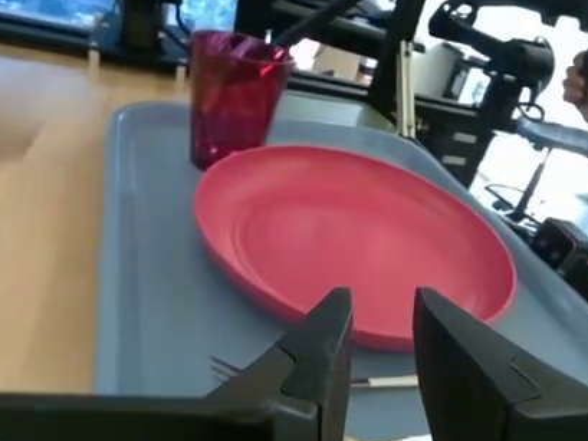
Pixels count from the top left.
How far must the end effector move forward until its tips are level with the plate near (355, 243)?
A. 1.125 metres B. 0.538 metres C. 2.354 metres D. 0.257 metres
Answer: D
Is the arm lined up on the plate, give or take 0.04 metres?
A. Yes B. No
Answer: B
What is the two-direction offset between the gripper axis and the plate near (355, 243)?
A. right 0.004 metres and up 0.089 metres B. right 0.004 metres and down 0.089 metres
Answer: B
